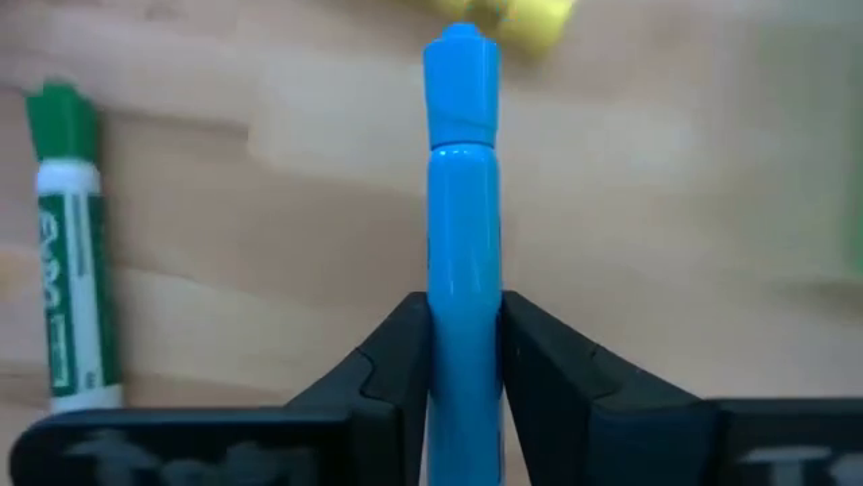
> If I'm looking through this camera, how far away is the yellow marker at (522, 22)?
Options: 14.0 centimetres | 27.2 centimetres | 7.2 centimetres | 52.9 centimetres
14.0 centimetres
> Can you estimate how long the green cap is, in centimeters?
2.5 centimetres
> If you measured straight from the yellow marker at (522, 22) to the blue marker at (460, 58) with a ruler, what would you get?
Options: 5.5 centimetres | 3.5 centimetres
5.5 centimetres
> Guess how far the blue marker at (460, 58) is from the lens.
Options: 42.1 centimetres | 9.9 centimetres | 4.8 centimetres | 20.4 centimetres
9.9 centimetres
